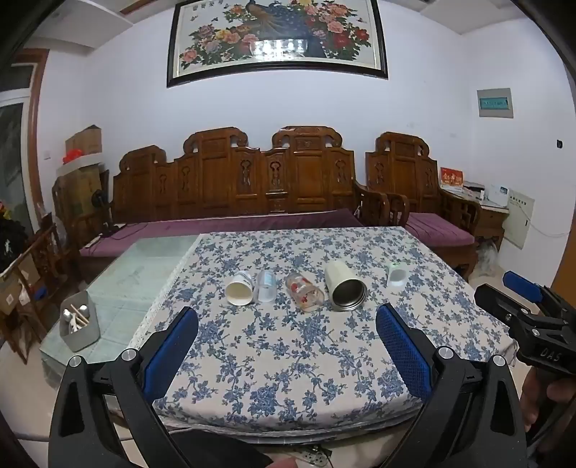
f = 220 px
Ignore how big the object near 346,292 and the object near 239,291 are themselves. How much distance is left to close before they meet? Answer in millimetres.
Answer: 180 mm
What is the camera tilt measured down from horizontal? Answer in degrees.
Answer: 23 deg
